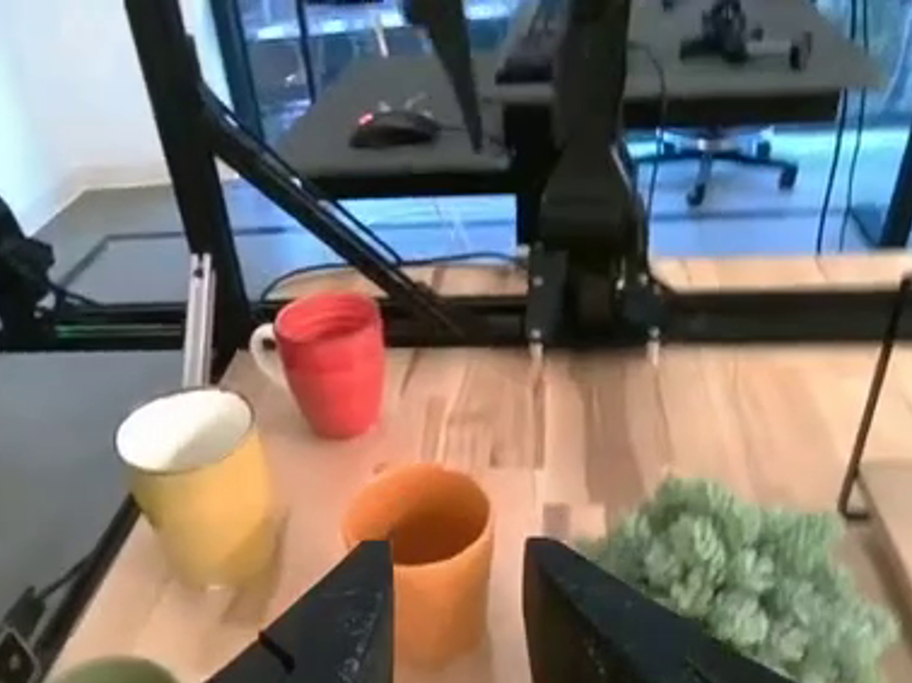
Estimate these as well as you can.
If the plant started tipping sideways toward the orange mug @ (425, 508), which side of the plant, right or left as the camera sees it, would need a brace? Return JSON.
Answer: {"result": "left"}
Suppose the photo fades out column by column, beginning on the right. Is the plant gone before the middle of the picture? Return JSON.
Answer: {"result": "yes"}
